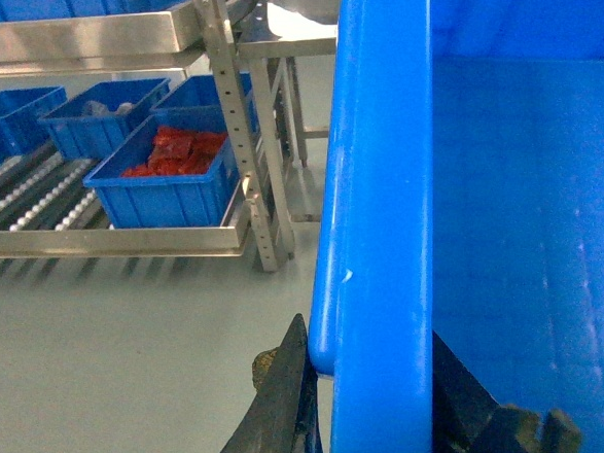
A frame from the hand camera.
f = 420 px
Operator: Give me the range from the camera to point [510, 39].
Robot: 24.3 cm
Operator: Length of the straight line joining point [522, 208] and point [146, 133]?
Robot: 135.4 cm
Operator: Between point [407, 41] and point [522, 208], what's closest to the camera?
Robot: Point [407, 41]
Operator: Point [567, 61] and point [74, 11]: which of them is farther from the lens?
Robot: Point [74, 11]
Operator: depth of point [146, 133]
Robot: 139.1 cm
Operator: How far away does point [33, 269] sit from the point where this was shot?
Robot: 152.9 cm
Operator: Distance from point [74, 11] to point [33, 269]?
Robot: 106.1 cm
